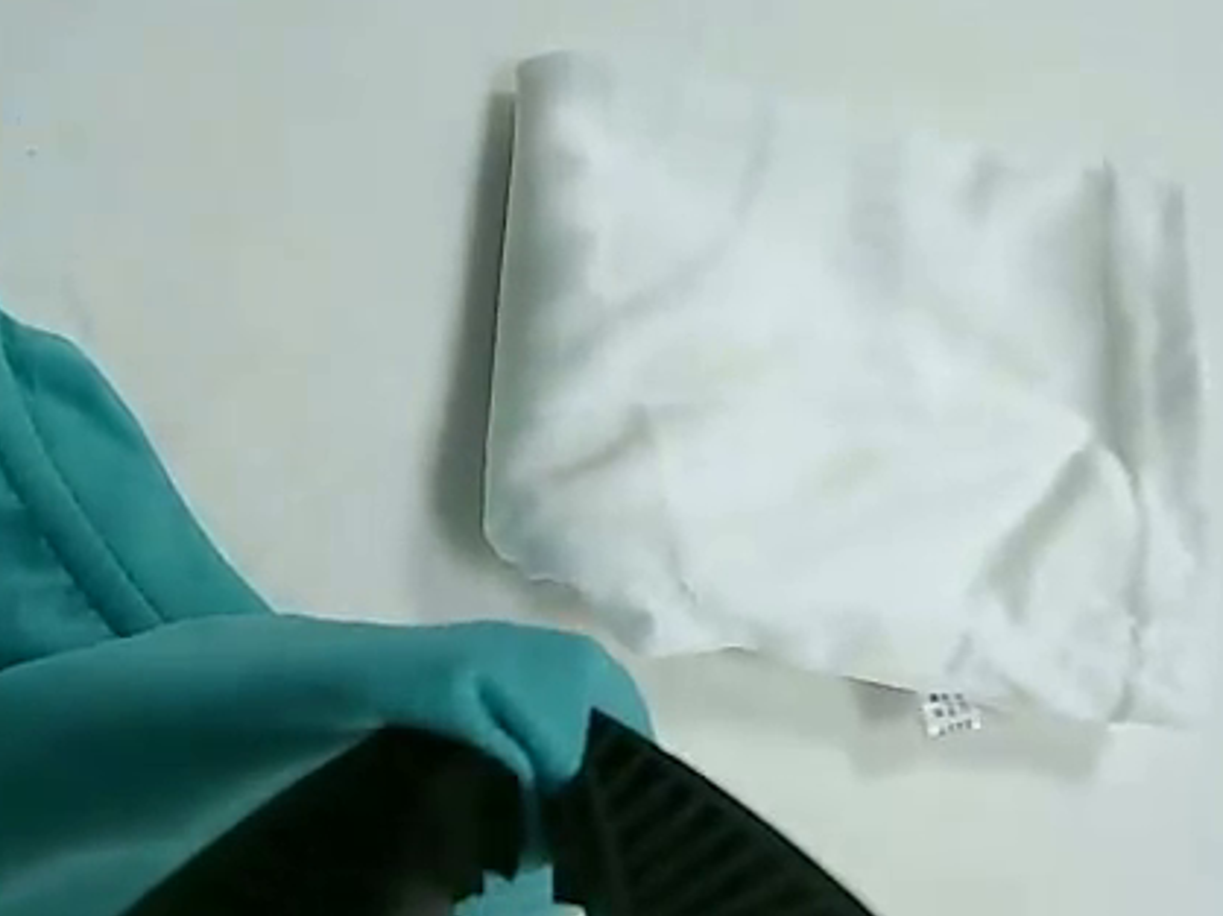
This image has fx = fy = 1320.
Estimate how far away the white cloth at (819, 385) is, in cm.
28.9
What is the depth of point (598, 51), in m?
0.308
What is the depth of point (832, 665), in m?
0.252
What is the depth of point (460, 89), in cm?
29.3
